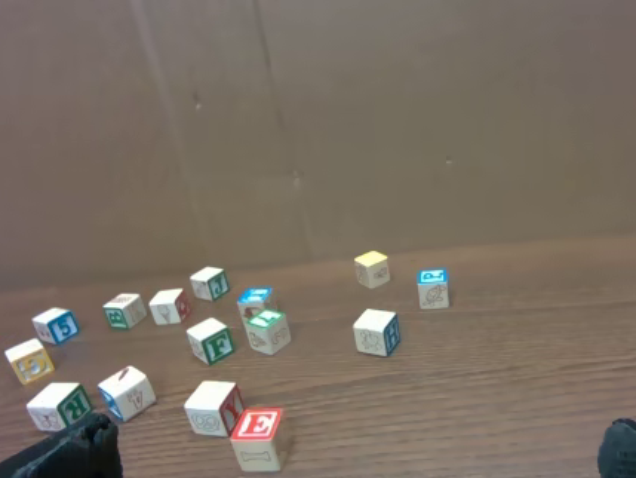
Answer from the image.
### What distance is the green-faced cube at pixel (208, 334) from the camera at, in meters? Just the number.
0.455

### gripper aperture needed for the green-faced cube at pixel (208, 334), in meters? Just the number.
0.039

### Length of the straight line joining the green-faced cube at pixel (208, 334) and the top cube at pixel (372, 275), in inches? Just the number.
7.5

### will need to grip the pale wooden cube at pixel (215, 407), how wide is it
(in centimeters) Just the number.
4.4

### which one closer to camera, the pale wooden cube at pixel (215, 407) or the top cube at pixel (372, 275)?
pale wooden cube

